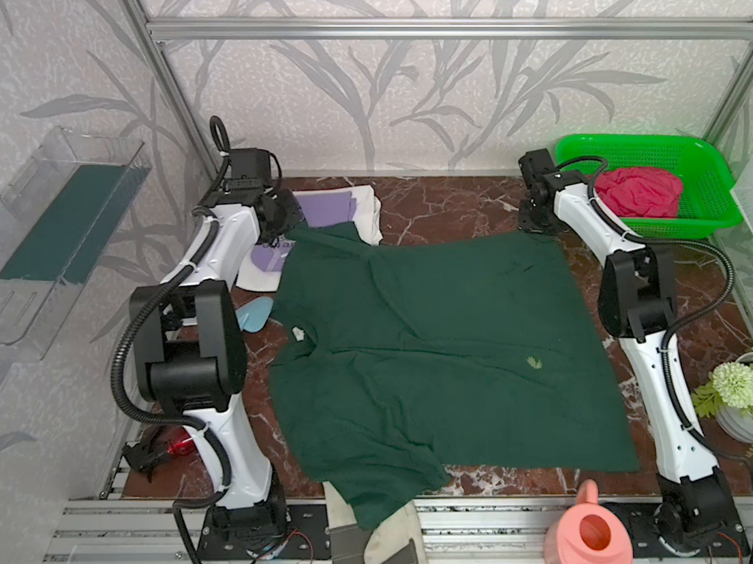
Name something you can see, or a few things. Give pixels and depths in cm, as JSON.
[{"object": "pink watering can", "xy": [588, 549], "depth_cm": 63.5}]
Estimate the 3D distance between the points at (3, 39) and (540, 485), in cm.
100.8
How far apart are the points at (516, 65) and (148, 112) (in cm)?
76.2
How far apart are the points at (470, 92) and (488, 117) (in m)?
0.09
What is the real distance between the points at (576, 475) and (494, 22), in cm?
82.6
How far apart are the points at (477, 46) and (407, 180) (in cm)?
36.7
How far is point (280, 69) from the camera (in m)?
1.06
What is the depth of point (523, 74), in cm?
108.5
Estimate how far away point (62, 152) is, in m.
0.78
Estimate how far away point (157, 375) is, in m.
0.51
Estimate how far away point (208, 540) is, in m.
0.74
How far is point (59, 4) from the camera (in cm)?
77.8
